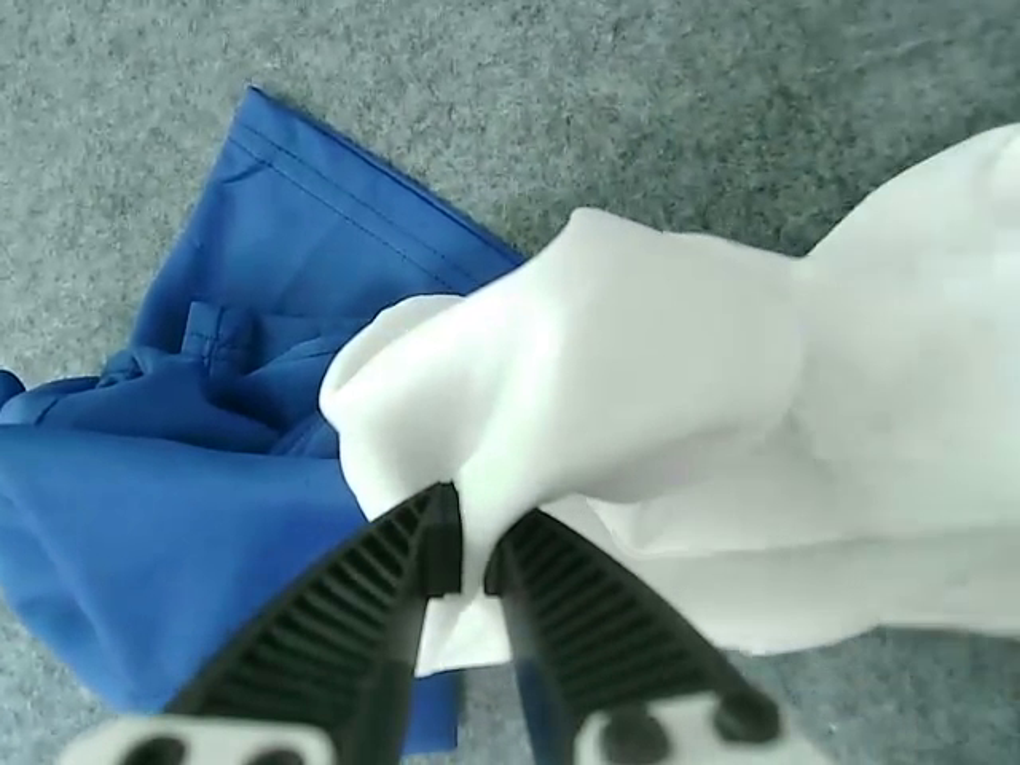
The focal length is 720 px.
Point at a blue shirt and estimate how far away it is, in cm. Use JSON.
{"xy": [176, 477], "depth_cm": 15.5}
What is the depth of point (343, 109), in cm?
22.8
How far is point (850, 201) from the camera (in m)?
0.19
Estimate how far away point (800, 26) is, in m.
0.19
